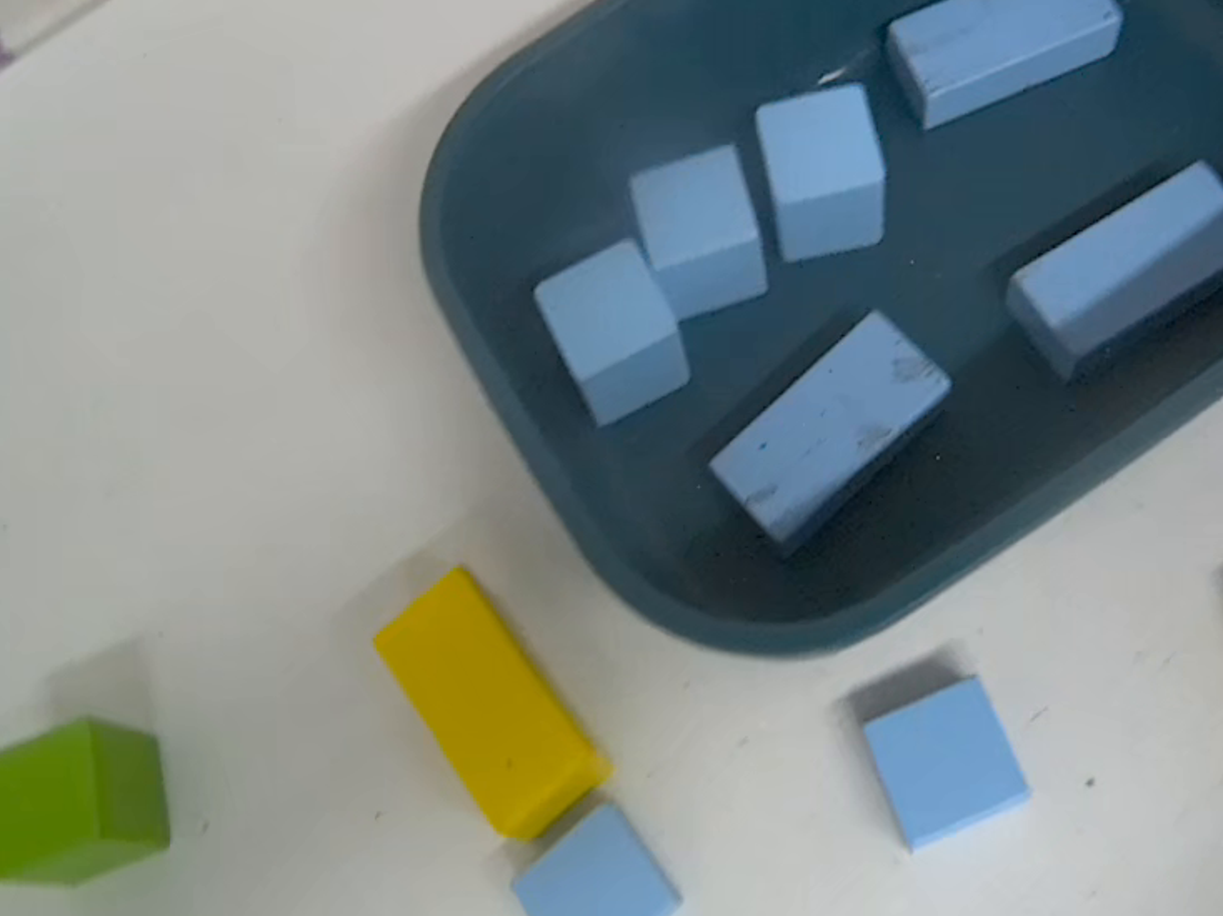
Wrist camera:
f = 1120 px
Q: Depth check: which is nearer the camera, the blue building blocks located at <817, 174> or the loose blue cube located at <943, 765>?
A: The loose blue cube.
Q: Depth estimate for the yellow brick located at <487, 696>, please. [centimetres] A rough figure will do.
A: 27 cm.
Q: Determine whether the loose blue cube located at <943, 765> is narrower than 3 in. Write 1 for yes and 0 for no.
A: 1
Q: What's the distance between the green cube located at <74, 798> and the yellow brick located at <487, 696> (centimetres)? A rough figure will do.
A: 10 cm.
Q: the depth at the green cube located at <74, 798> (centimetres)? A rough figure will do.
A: 27 cm.
